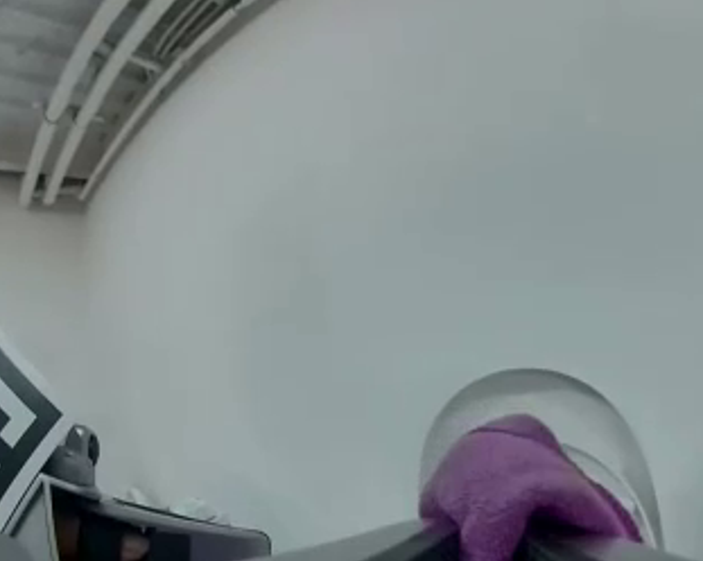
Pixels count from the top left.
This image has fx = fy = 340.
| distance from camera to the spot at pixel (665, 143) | 524mm |
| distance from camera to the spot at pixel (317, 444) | 1099mm |
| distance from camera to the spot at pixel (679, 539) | 404mm |
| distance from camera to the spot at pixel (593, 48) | 629mm |
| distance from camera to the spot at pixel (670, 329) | 496mm |
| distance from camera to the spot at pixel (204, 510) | 1015mm |
